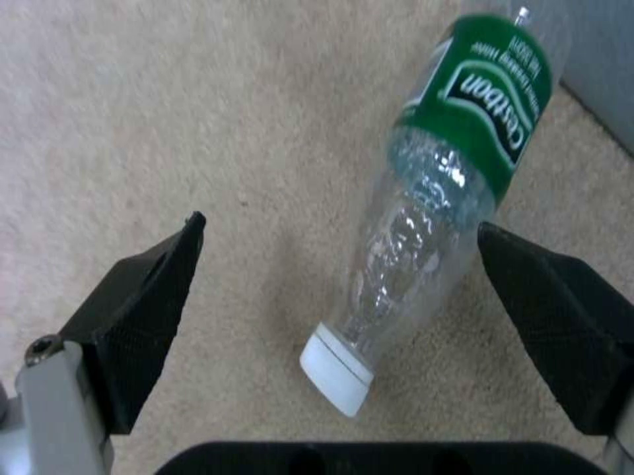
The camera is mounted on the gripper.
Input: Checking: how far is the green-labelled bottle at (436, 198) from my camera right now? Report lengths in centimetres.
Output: 13.2 cm
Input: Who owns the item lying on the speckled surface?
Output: Can't tell from the photo.
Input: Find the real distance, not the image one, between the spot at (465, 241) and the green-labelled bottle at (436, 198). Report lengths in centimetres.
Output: 1.9 cm
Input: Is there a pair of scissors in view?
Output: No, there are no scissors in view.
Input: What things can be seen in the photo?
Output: A clear plastic bottle with a green label and white cap, black gripper fingers, a speckled beige surface and part of a grey object in the corner.
